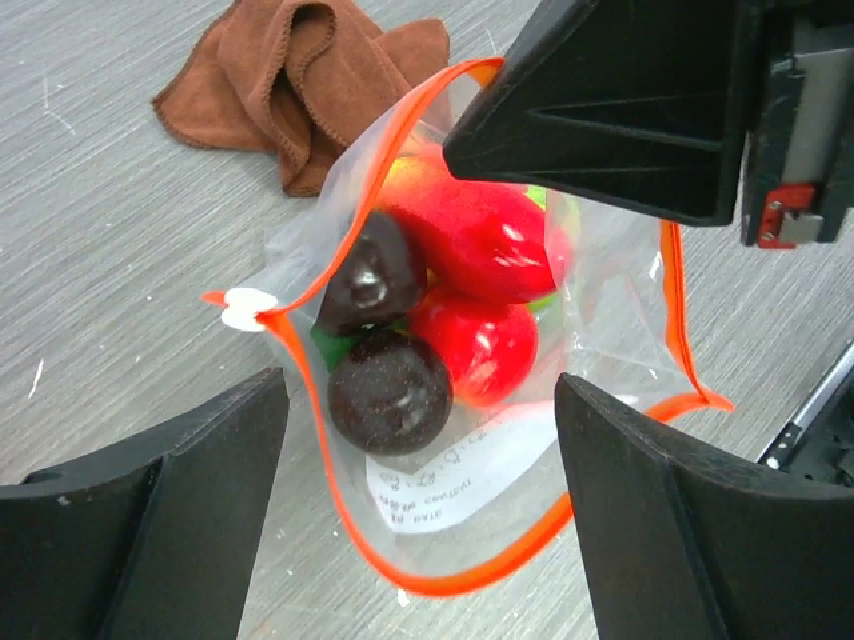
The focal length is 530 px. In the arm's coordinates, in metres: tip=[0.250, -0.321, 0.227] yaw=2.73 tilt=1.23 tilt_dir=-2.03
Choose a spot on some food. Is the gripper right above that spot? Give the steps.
Food: pixel (390, 386)
Going straight down, the gripper lands at: (393, 431)
Error right in the image ≈ -0.003 m
Error up in the image ≈ 0.021 m
Image right, in the arm's axes = (cos(yaw), sin(yaw)) = (cos(2.73), sin(2.73)) = (-0.916, 0.400)
Image up, in the arm's axes = (-sin(yaw), cos(yaw)) = (-0.400, -0.916)
Move = error right × image right + error up × image up = -0.003 × (-0.916, 0.400) + 0.021 × (-0.400, -0.916) = (-0.006, -0.020) m
Goal = tip + move = (0.250, -0.321) + (-0.006, -0.020) = (0.244, -0.341) m
Length of the move = √((-0.006)² + (-0.020)²) = 0.021 m
Lined up (within 0.02 m)? 0.021 ≥ 0.02, so no
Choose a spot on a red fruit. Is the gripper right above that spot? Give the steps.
Red fruit: pixel (485, 340)
Going straight down, the gripper lands at: (393, 431)
Error right in the image ≈ 0.049 m
Error up in the image ≈ 0.052 m
Image right, in the arm's axes = (cos(yaw), sin(yaw)) = (cos(2.73), sin(2.73)) = (-0.916, 0.400)
Image up, in the arm's axes = (-sin(yaw), cos(yaw)) = (-0.400, -0.916)
Move = error right × image right + error up × image up = 0.049 × (-0.916, 0.400) + 0.052 × (-0.400, -0.916) = (-0.066, -0.028) m
Goal = tip + move = (0.250, -0.321) + (-0.066, -0.028) = (0.184, -0.349) m
Length of the move = √((-0.066)² + (-0.028)²) = 0.072 m
Lined up (within 0.02 m)? 0.072 ≥ 0.02, so no
